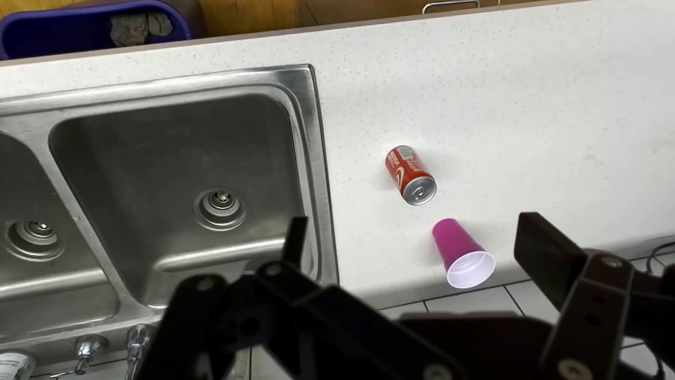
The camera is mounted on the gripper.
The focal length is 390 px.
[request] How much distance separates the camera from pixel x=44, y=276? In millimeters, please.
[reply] around 851 mm
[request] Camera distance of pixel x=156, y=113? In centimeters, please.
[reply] around 68.3 cm
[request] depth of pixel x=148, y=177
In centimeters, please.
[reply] around 75.5 cm
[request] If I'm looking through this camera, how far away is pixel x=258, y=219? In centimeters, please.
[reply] around 85.0 cm
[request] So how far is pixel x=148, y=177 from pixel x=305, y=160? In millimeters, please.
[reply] around 342 mm
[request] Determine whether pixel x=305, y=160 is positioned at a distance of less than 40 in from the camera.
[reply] yes
